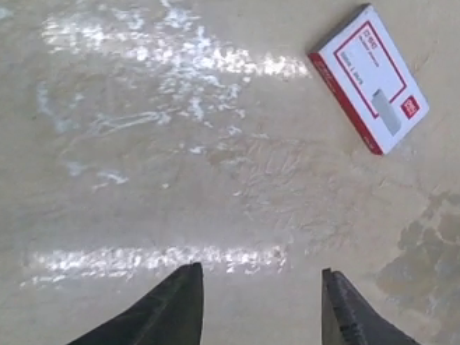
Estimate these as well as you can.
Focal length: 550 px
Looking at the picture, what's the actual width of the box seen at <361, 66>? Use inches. 1.6 in
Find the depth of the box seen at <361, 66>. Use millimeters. 273 mm
